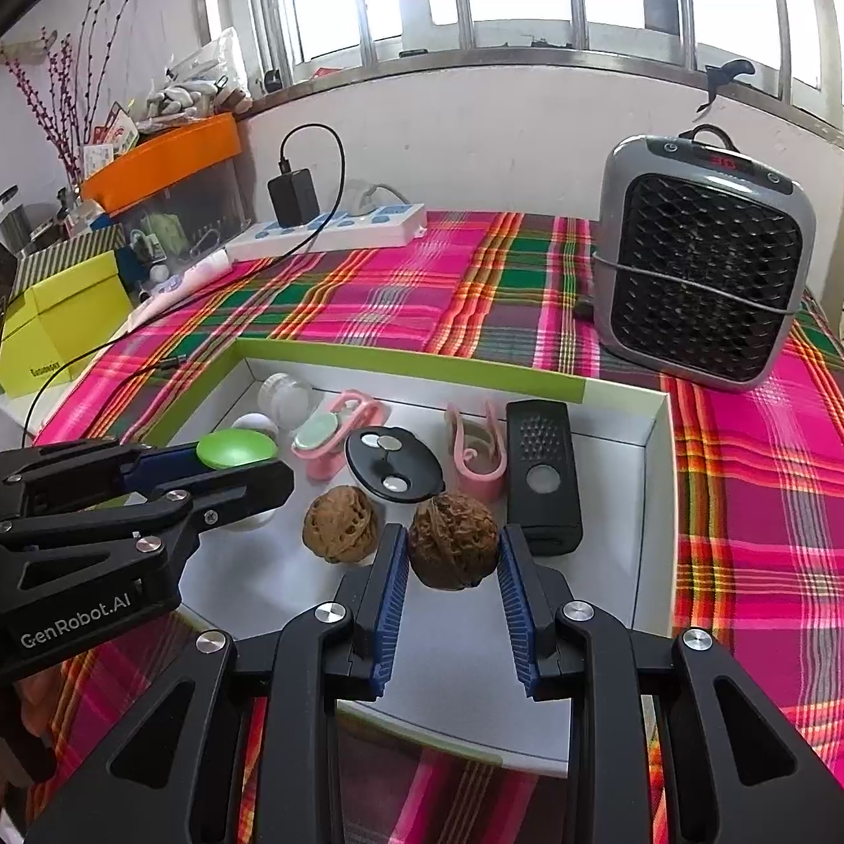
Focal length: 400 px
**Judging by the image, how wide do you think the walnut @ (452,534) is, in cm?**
I'd estimate 2.5 cm.

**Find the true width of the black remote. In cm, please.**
I'd estimate 2.6 cm.

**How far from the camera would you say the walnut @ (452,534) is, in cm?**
I'd say 10.8 cm.

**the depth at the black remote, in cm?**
I'd estimate 14.6 cm.

